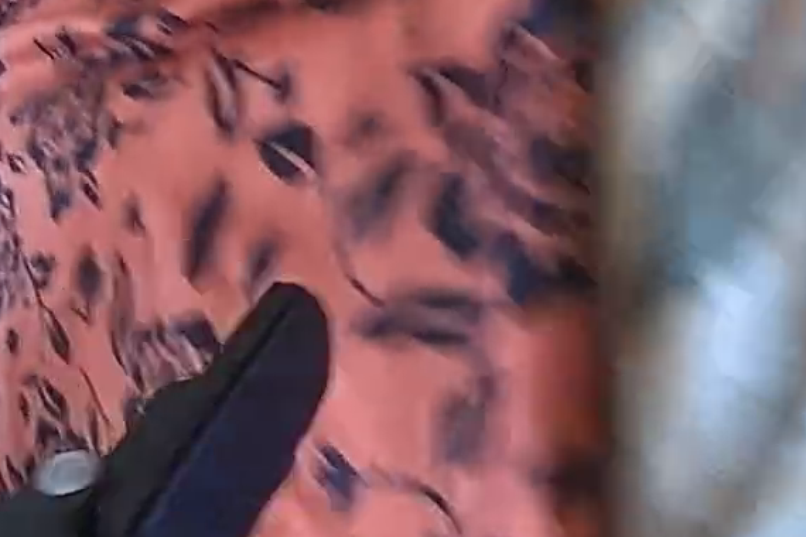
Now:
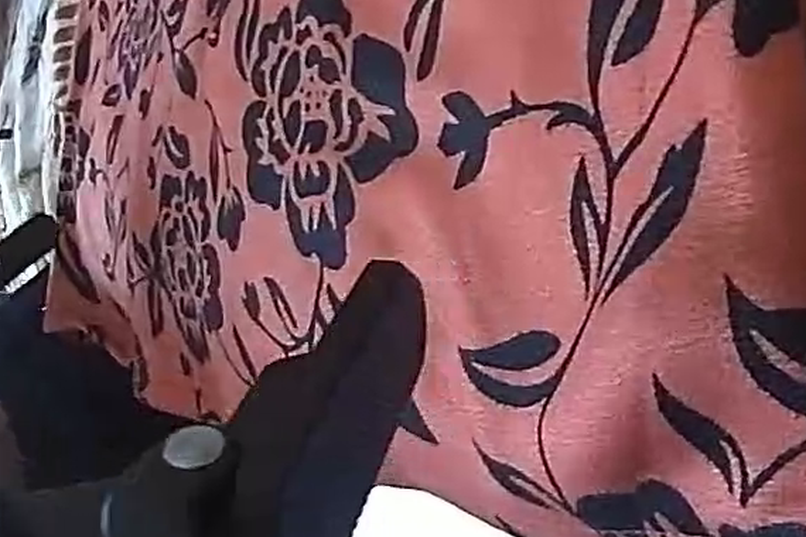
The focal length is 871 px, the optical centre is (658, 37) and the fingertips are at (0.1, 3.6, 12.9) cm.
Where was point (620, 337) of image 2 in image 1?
out of view
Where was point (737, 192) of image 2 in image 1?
out of view
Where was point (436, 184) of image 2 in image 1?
[310, 507]
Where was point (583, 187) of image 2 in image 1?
out of view
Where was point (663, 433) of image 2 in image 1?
out of view
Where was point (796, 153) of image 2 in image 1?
out of view
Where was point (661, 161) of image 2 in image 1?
out of view
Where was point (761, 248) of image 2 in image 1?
out of view
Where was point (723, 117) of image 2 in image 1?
[536, 536]
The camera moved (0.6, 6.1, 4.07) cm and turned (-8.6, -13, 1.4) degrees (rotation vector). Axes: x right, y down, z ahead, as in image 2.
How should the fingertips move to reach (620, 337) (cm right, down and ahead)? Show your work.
Match in image 1: out of view, so can't triangulate
Depth ≈ 12.9 cm
Right of the camera ≈ -0.6 cm
Down from the camera ≈ 4.6 cm
Offset = (right, down, depth) - fingertips = (-0.6, 4.6, 12.9) - (0.1, 3.6, 12.9) = (-0.7, 1.0, 0.0) cm
Between the fingers? yes
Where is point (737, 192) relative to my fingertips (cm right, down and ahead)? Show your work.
Match in image 1: out of view, so can't triangulate
Depth ≈ 11.4 cm
Right of the camera = (x - centre x) × depth / focal length = (737 - 658) × 11.4 / 871 = 1.0 cm
Down from the camera = (y - centre y) × depth / focal length = (192 - 37) × 11.4 / 871 = 2.0 cm
Offset = (right, down, depth) - fingertips = (1.0, 2.0, 11.4) - (0.1, 3.6, 12.9) = (0.9, -1.6, -1.5) cm
Between the fingers? no
